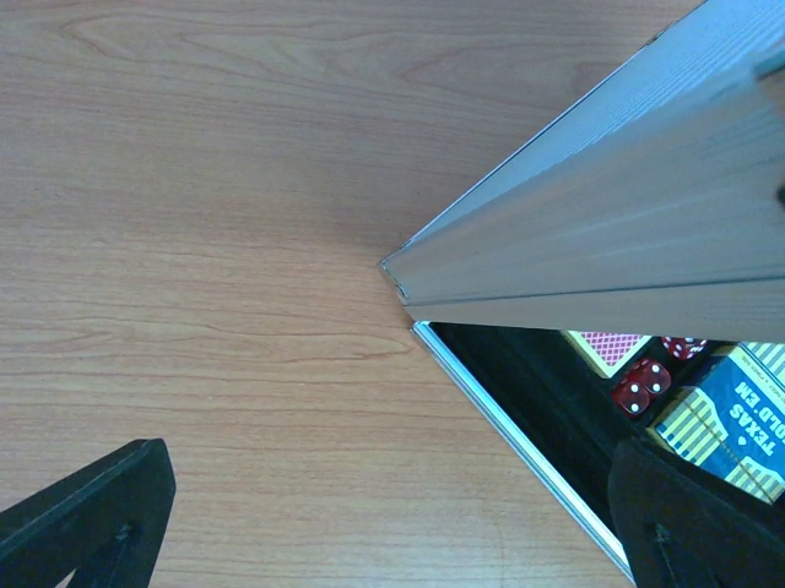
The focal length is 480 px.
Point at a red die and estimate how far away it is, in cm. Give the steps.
Location: (685, 348)
Endpoints: (664, 347), (701, 349)
Size in pixels = sqrt((701 - 664)^2 + (349 - 347)^2) = 37 px
Actual size: about 2.0 cm
Distance = focal length * actual size / size in pixels = 480 * 2.0 / 37 = 25.9 cm
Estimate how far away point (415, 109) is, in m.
0.285
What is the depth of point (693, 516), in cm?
7.1
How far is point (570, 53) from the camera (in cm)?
30.1
